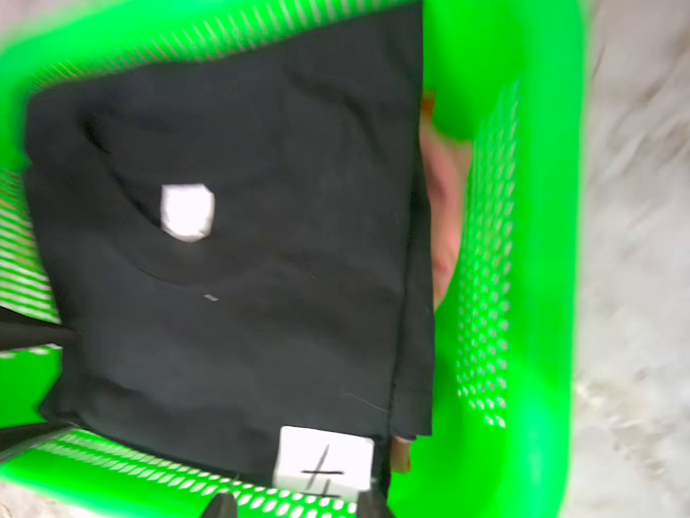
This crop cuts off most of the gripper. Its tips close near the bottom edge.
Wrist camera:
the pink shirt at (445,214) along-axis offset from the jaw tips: 123 mm
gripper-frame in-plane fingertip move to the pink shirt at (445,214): 76 mm right; 47 mm up
